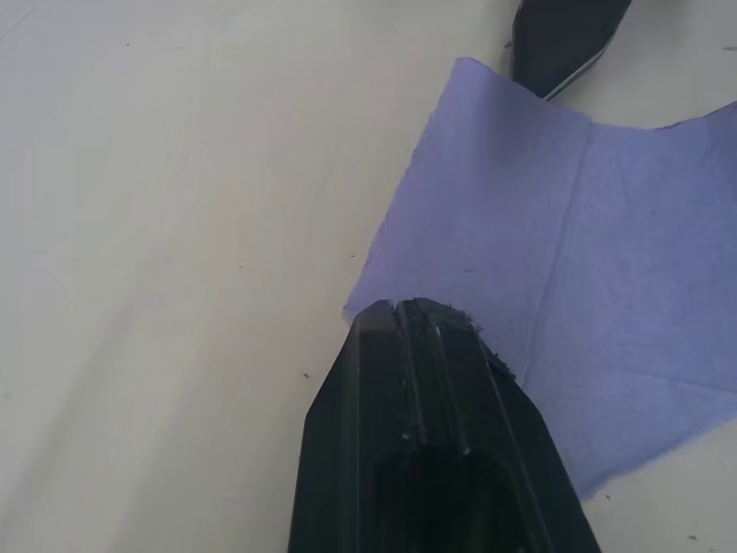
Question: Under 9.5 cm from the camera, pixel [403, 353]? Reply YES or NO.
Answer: YES.

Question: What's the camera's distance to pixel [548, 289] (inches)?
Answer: 4.0 in.

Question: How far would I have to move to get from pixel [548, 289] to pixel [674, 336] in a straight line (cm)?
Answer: 2.5 cm.

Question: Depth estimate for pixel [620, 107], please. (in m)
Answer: 0.120 m.

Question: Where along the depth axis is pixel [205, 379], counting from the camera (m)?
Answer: 0.104 m.

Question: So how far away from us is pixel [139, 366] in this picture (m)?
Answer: 0.108 m.

